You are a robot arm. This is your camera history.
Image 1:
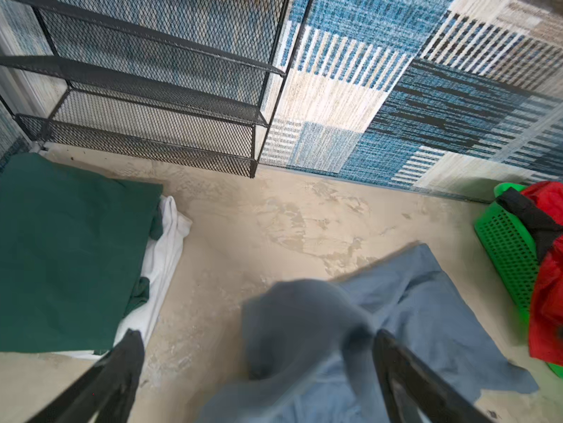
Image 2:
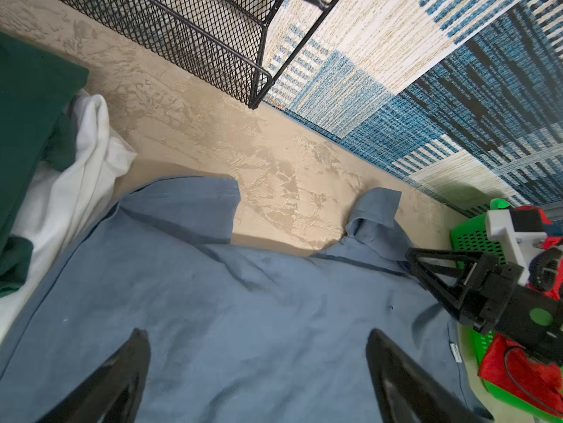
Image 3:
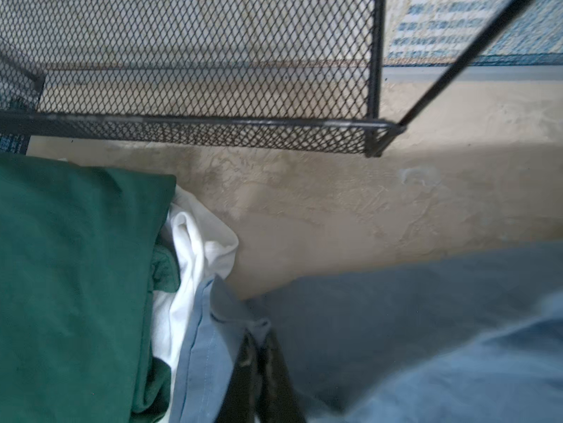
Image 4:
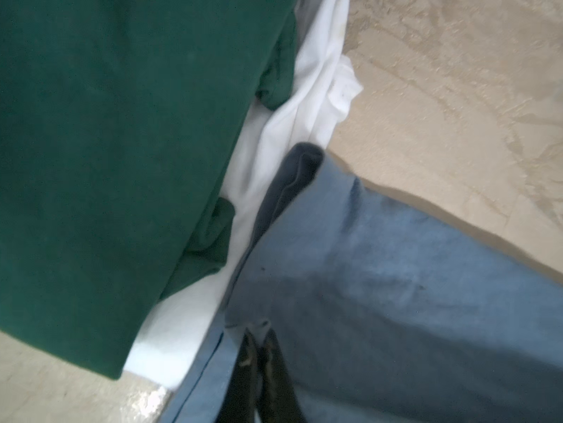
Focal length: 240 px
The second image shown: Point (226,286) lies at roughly 9.1 inches from the camera.
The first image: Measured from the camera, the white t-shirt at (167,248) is 13.3 inches away.
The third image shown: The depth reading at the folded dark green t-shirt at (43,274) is 6.8 inches.
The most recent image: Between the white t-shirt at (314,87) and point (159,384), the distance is 6.6 inches.
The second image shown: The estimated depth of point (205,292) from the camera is 8.8 inches.
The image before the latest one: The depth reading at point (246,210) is 8.5 inches.
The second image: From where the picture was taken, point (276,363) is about 9.9 inches away.
